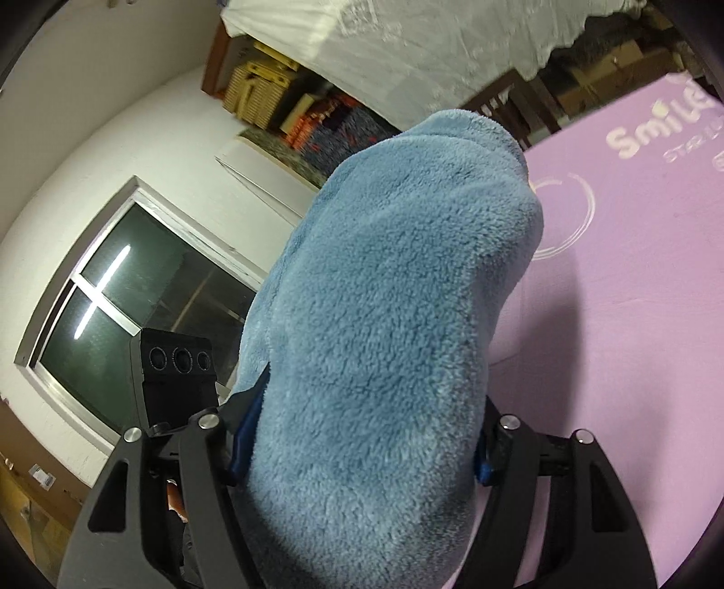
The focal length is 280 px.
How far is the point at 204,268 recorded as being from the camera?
1.259 m

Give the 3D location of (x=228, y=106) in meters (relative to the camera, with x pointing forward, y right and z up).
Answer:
(1.218, -0.756, 1.116)

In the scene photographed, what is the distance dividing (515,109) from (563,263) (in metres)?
0.772

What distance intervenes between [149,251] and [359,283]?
1.496 metres

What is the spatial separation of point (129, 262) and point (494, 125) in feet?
5.065

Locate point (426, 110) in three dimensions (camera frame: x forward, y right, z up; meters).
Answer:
(0.796, 0.244, 0.657)

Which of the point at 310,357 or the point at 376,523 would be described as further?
the point at 310,357

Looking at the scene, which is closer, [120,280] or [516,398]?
[516,398]

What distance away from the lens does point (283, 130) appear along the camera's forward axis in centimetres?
132.9

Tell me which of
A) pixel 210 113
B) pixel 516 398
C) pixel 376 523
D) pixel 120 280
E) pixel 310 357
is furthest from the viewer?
pixel 210 113

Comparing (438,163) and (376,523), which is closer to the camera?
(376,523)

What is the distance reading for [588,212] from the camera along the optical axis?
218 millimetres

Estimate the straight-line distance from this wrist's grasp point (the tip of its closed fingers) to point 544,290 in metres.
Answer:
0.221

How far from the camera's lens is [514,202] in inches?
3.20

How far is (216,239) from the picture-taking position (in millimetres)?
1216

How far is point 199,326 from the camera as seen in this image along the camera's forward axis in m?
1.225

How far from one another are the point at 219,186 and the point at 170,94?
34.50 inches

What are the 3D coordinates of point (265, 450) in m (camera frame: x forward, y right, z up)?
(0.071, -0.028, -0.046)

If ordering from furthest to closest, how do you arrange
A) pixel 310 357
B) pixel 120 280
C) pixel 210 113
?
1. pixel 210 113
2. pixel 120 280
3. pixel 310 357

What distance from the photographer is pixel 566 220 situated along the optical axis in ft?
0.799

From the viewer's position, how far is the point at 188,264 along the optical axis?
1218 mm

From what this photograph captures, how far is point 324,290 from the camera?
84 millimetres

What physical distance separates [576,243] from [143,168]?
170.5 cm

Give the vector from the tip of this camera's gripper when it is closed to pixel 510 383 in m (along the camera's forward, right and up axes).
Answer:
(0.086, 0.137, -0.041)

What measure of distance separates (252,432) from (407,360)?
0.054m

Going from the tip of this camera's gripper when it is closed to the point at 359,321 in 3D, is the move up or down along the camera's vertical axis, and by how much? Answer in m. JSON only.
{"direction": "up", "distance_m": 0.030}

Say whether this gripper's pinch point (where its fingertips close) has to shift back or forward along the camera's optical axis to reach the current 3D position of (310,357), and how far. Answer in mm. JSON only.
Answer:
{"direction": "back", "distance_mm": 51}
